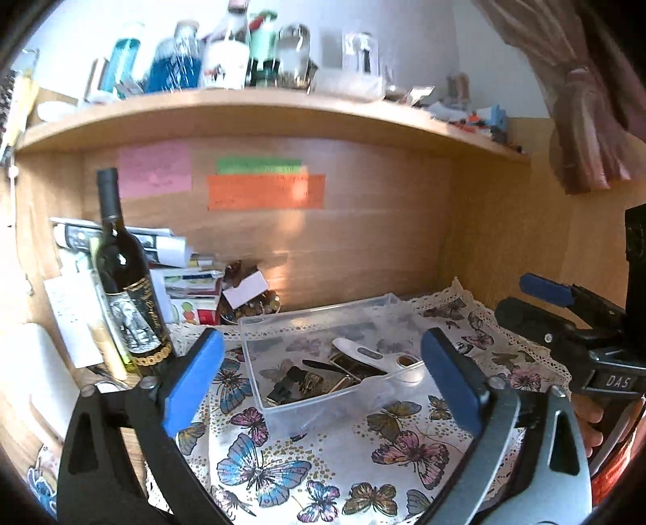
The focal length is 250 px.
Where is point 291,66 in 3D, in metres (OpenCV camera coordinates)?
(-0.042, -0.255, 0.250)

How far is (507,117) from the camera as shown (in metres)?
0.319

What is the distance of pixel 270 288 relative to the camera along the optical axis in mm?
469

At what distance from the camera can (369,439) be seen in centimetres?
22.4

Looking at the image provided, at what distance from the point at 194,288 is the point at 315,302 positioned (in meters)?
0.264

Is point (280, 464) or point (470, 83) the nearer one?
point (280, 464)

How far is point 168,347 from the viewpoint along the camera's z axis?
0.268 m

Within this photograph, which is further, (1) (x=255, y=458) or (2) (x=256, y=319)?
(2) (x=256, y=319)

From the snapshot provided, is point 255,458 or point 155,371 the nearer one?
point 255,458

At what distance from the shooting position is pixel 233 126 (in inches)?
10.75

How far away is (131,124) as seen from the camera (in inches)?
6.80

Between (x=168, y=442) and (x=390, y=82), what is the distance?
1.707ft

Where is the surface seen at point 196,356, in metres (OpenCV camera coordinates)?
(-0.050, 0.038, 0.084)

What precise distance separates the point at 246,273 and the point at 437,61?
64.9 centimetres

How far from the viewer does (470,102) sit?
0.433 metres

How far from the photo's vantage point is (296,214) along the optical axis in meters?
0.436

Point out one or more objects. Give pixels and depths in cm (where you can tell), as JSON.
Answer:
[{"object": "dark wine bottle", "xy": [129, 283], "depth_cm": 20.8}, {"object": "cluttered shelf", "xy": [242, 109], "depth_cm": 19.0}, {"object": "butterfly cloth", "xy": [282, 465], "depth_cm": 18.8}, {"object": "clear plastic box", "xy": [258, 323]}, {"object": "white thermometer", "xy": [363, 353], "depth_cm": 34.0}]

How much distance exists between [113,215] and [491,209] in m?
0.605
